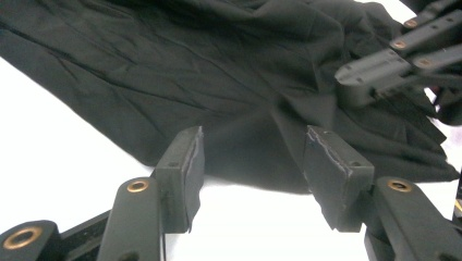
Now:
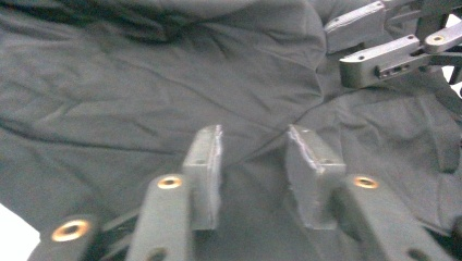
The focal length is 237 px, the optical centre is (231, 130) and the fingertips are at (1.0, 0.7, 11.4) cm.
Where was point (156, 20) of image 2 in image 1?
[195, 13]
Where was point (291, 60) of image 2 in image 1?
[295, 53]
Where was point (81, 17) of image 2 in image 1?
[139, 3]
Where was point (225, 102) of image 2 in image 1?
[240, 79]
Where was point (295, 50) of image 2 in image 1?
[300, 46]
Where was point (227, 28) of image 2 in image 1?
[247, 27]
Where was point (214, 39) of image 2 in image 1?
[236, 33]
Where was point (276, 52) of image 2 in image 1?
[284, 47]
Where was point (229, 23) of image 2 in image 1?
[250, 25]
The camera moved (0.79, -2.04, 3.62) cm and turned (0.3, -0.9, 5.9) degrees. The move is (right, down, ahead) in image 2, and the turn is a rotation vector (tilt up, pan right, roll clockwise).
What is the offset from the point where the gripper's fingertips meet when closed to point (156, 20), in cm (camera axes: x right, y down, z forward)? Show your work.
Same point in image 1: (195, 13)
Lens distortion: small
Corrected for the turn = (195, 13) rotated by (-0.3, 0.9, -5.9) degrees = (187, 19)
Shift in x = 187 - 156 = 31 px
Pixels from centre = 187 - 231 = -44 px
Depth = (focal length * move right - pixels from centre * move ahead) / shift = (237 * 0.79 - (-44) * 3.62) / 31 = (187.23 - (-159.28)) / 31 = 346.51 / 31 = 11.2 cm
Right of the camera = (x - centre x) * depth / focal length = (156 - 231) * 11.2 / 237 = -3.5 cm
Down from the camera = (y - centre y) * depth / focal length = (20 - 130) * 11.2 / 237 = -5.2 cm
Offset = (right, down, depth) - fingertips = (-3.5, -5.2, 11.2) - (1.0, 0.7, 11.4) = (-4.5, -5.9, -0.2) cm
Would the fingertips close on that exact spot? no
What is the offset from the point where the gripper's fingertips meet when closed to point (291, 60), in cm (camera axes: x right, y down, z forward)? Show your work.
Same point in image 1: (295, 53)
Lens distortion: small
Corrected for the turn = (295, 53) rotated by (-0.3, 0.9, -5.9) degrees = (291, 48)
Shift in y = 48 - 60 = -12 px
Pixels from centre = 48 - 130 = -82 px
Depth = (focal length * move down - pixels from centre * move ahead) / shift = (237 * (-2.04) - (-82) * 3.62) / (-12) = (-483.48 - (-296.84)) / (-12) = -186.64 / (-12) = 15.6 cm
Right of the camera = (x - centre x) * depth / focal length = (291 - 231) * 15.6 / 237 = 3.9 cm
Down from the camera = (y - centre y) * depth / focal length = (60 - 130) * 15.6 / 237 = -4.6 cm
Offset = (right, down, depth) - fingertips = (3.9, -4.6, 15.6) - (1.0, 0.7, 11.4) = (2.9, -5.3, 4.2) cm
Would the fingertips close on that exact spot? no
